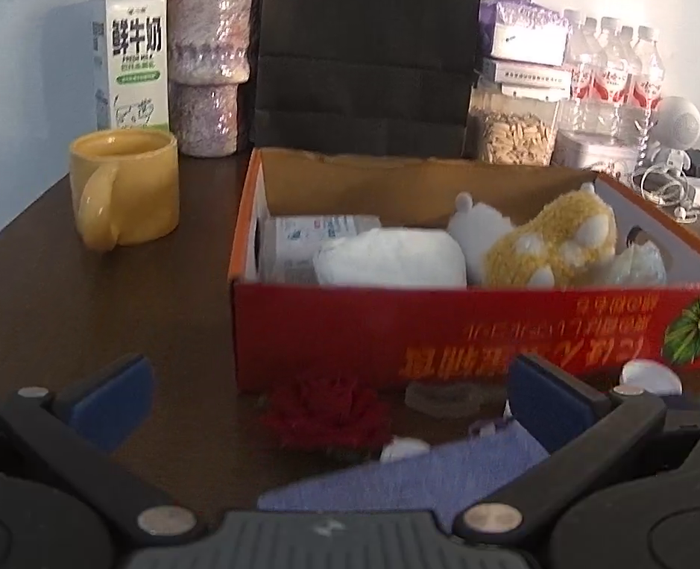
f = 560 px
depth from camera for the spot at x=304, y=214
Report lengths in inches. 18.9 inches
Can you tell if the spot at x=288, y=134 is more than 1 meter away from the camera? no
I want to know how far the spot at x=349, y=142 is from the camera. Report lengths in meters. 0.644 meters
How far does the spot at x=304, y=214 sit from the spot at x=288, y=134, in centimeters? 19.8 centimeters
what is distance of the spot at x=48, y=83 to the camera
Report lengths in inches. 27.3 inches
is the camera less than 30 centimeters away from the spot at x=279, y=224 no
